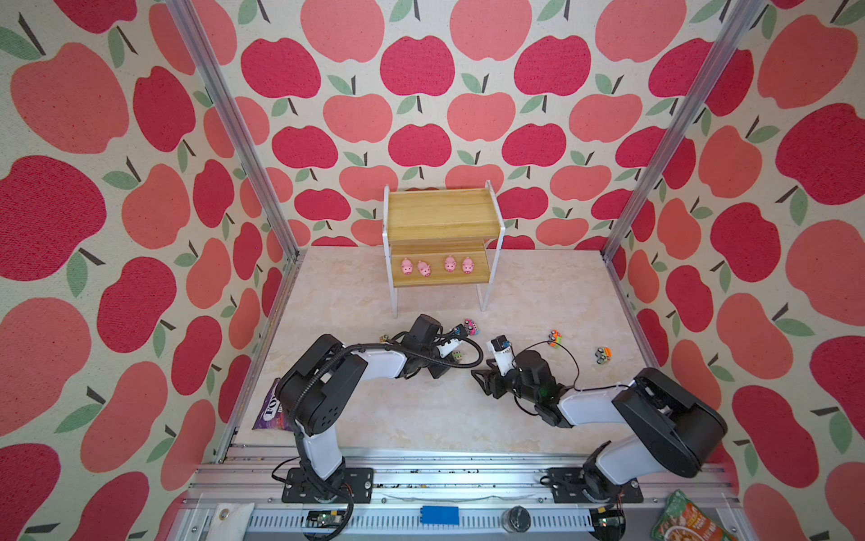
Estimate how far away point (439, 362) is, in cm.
69.6
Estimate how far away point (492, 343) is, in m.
0.82
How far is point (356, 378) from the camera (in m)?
0.51
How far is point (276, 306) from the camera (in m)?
1.14
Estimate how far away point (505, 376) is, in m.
0.81
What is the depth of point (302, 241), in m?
1.25
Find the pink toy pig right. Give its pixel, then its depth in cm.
(407, 267), 94.3 cm
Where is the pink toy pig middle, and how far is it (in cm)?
(424, 269), 93.6 cm
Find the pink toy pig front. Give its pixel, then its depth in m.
(467, 264), 0.950 m
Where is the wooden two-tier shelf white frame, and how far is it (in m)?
(433, 237), 0.802 m
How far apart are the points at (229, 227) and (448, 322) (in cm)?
67.8
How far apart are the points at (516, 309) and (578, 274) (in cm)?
28.5
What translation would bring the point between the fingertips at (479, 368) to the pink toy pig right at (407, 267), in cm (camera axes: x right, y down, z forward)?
-20.2, -27.9, 3.6
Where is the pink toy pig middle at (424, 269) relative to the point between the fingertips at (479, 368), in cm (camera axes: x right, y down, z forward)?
-15.2, -27.3, 2.8
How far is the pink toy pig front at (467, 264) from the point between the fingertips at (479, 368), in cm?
29.1
